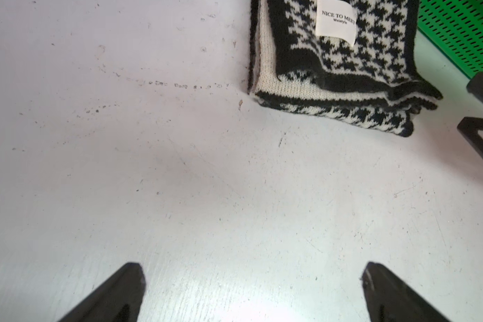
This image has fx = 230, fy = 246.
Query: What left/right and up/down correction puts the scarf dead ahead of the jaws?
Result: You'd go 8.2 cm right and 6.4 cm up.
Query: Give the along-axis distance from the fingertip plane to the scarf.
Result: The scarf: 18.8 cm.
